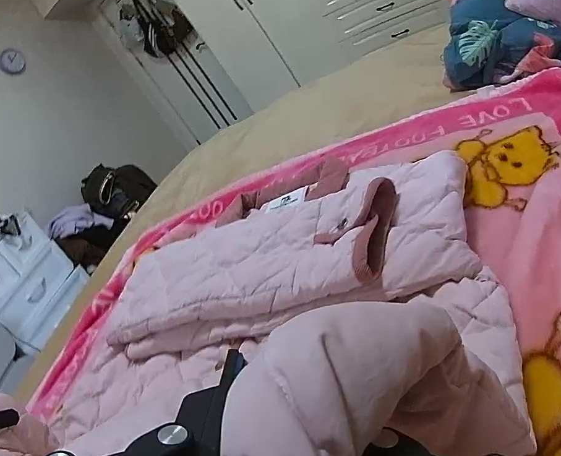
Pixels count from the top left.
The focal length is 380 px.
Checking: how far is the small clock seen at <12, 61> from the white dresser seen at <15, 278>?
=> 1.77 m
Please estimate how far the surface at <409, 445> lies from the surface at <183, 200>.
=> 1.12 m
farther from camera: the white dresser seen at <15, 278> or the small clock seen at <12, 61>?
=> the small clock
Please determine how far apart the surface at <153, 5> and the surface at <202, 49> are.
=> 0.62 m
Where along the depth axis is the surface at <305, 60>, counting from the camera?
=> 2.47 m
